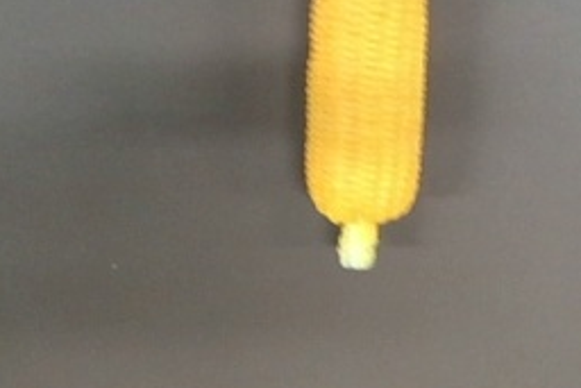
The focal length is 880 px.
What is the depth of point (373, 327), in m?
0.46
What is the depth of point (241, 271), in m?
0.45
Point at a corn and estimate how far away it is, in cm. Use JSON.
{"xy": [366, 21], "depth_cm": 34.6}
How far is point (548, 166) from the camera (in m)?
0.41
